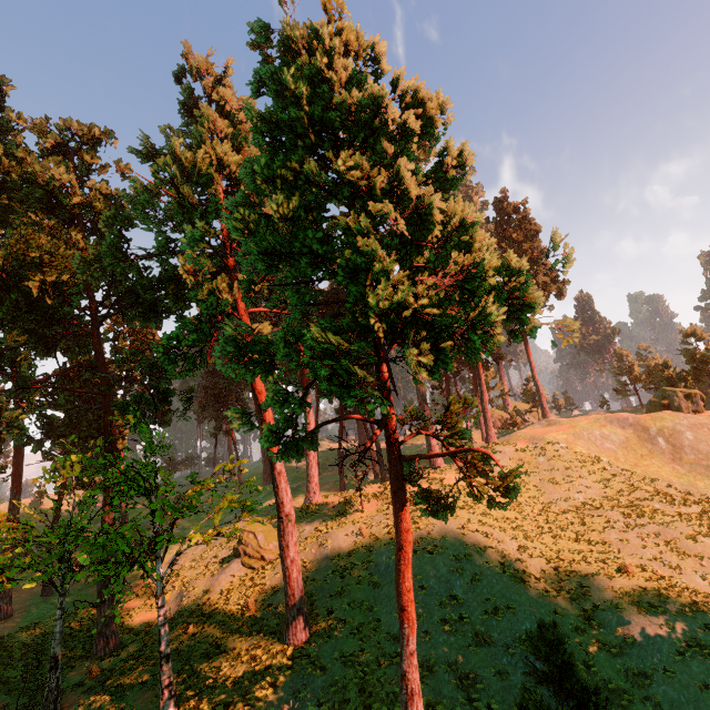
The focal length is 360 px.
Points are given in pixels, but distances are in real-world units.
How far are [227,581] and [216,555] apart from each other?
792cm

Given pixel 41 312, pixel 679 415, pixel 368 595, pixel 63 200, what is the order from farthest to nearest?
pixel 679 415
pixel 63 200
pixel 41 312
pixel 368 595

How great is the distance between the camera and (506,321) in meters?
8.63

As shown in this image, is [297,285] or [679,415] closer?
[297,285]

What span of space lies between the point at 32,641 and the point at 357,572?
22.4 m

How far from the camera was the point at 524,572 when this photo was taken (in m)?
19.6

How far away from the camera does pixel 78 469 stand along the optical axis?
19219 mm

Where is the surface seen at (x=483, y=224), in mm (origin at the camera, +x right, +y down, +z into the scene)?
(25627, -26070, 71000)

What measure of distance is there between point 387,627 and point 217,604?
37.0 feet

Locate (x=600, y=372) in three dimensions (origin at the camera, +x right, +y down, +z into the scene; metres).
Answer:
(53.95, 3.78, 77.94)

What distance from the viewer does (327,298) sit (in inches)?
1710

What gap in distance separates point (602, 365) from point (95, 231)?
300 ft

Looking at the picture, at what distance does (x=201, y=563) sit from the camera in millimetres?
30359

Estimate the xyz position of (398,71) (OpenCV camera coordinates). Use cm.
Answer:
(108, -699, 875)

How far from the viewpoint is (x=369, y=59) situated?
938 centimetres

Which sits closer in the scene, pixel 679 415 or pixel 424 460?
pixel 679 415

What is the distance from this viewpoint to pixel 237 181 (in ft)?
56.7

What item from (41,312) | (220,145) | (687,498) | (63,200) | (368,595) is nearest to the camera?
(220,145)

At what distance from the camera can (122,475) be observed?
16.3m

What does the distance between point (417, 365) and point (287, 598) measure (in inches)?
656

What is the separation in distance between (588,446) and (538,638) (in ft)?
96.4

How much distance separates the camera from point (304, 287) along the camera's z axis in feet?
30.2

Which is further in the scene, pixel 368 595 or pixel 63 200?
pixel 63 200
